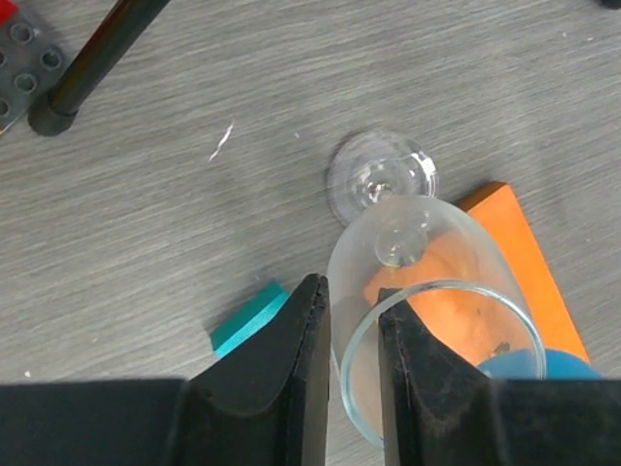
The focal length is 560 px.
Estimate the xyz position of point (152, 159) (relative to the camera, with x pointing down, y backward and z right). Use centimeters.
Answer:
(-3.9, -30.6, -8.3)

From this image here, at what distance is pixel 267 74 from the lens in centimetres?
31.3

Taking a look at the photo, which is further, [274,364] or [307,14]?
[307,14]

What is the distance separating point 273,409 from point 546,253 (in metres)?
0.362

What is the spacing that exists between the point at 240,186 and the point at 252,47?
7.7 cm

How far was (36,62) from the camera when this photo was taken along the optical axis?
0.913ft

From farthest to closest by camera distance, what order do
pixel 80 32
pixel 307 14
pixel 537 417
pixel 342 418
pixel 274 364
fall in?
pixel 342 418
pixel 307 14
pixel 80 32
pixel 274 364
pixel 537 417

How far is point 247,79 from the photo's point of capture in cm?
31.1

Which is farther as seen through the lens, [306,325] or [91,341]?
[91,341]

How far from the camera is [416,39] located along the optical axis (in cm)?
33.1

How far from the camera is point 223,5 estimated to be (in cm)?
30.2

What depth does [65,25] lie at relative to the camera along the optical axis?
0.938ft

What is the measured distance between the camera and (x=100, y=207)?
304 millimetres

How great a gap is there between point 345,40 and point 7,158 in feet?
0.615

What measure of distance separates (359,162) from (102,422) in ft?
1.014

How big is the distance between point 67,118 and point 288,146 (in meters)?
0.113

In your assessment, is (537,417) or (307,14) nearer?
(537,417)

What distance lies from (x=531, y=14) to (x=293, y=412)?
13.87 inches

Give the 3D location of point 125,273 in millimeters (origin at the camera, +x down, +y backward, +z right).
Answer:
(22, -313, -99)

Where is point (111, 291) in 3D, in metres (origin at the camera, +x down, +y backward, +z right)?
(0.031, -0.313, -0.106)

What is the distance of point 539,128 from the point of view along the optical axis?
1.190 ft

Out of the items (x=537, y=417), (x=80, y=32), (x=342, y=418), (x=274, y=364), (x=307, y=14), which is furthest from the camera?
(x=342, y=418)

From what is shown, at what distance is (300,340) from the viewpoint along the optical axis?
101 mm
